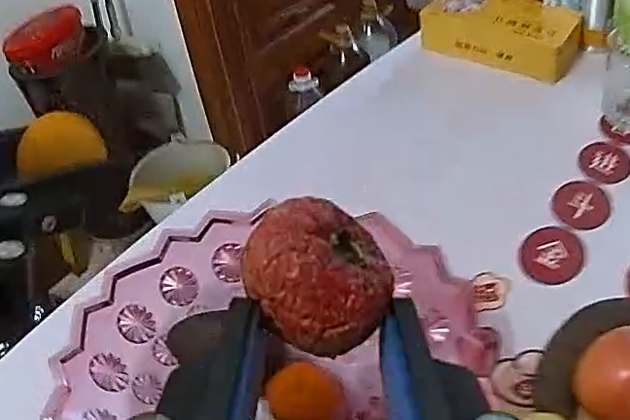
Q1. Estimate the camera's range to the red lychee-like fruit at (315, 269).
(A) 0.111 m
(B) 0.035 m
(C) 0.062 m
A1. (A)

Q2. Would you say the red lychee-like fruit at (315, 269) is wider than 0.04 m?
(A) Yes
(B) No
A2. (B)

